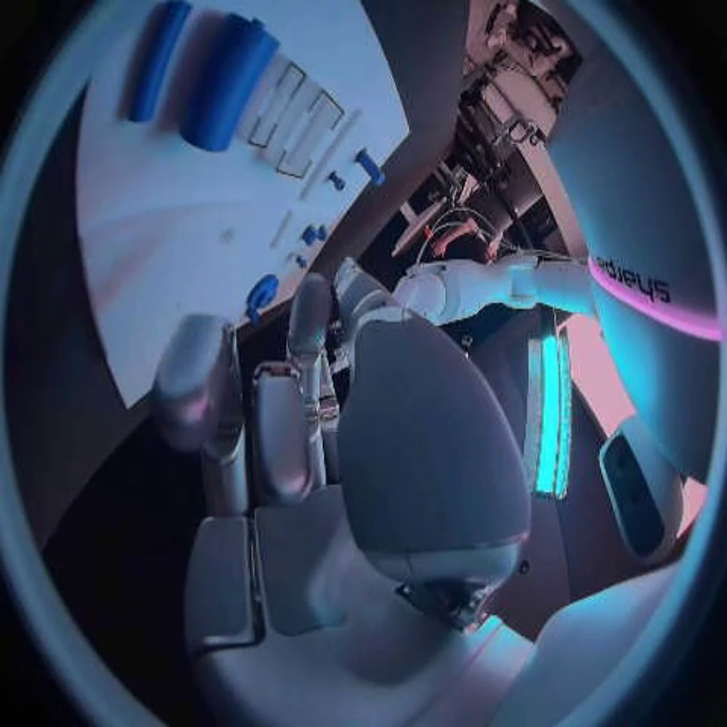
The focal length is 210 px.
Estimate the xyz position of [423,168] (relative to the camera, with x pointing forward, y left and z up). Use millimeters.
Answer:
(453, -183, 431)

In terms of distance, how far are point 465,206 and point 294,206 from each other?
1.361 m

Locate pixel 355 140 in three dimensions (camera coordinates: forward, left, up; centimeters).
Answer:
(18.8, 0.3, 21.2)

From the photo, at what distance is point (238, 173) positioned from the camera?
0.400 feet

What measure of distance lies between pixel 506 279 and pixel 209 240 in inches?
23.58

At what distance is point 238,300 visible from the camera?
275 mm

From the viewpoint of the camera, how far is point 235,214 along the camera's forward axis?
0.152 metres

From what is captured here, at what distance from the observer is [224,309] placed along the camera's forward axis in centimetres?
25.6

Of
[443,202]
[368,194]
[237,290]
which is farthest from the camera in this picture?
[443,202]

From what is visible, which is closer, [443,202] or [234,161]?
[234,161]

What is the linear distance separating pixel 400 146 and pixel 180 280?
366mm

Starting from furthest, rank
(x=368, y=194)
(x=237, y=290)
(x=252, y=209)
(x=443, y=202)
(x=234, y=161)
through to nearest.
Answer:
(x=443, y=202), (x=368, y=194), (x=237, y=290), (x=252, y=209), (x=234, y=161)

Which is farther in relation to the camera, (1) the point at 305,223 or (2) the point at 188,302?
(1) the point at 305,223

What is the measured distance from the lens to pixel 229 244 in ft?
0.570

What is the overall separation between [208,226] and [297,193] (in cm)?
11.0

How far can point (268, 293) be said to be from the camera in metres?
0.311

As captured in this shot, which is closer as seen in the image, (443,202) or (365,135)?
(365,135)

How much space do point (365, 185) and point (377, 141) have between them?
0.301 feet

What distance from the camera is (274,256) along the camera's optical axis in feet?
0.894

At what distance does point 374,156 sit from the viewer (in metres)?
0.250

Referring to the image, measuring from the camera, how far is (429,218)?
4.457 ft

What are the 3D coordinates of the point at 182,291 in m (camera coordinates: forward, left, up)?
(0.155, 0.174, 0.057)

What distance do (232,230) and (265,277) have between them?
0.131 meters
